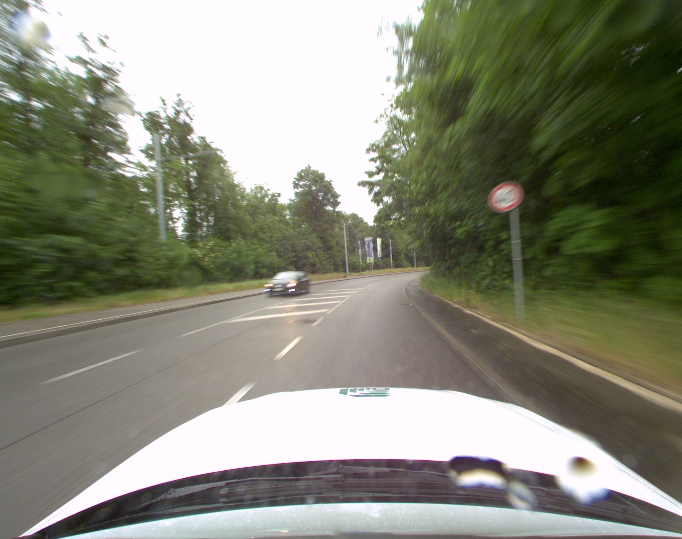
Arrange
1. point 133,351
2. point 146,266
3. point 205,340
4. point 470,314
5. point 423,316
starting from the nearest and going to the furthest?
1. point 133,351
2. point 205,340
3. point 470,314
4. point 423,316
5. point 146,266

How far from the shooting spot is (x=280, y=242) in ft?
130

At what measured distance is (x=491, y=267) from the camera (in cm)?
1028

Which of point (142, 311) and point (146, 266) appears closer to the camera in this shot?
point (142, 311)

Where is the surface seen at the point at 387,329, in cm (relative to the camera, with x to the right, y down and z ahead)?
(120, 150, 784)

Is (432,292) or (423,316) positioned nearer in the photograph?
(423,316)

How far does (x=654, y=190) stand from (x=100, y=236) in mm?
20166

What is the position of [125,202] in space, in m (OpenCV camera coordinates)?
(-14.55, -4.52, 22.20)

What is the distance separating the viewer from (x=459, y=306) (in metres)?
10.4

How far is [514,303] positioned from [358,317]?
14.8 ft

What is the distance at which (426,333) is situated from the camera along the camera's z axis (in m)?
7.14

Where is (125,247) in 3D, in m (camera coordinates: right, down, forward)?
(-10.41, -1.05, 15.90)

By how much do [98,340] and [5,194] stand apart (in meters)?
10.4

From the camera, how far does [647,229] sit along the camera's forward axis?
5.66m

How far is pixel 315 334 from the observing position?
23.9 feet

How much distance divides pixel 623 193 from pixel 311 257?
39659 millimetres

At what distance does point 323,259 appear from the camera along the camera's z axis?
2029 inches

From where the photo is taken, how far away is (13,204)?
1354cm

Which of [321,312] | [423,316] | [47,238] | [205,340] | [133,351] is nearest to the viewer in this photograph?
[133,351]

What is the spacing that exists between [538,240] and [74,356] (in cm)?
1019

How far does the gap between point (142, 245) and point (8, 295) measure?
7358mm

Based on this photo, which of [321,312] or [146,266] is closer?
[321,312]

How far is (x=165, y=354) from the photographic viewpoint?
5.85 metres
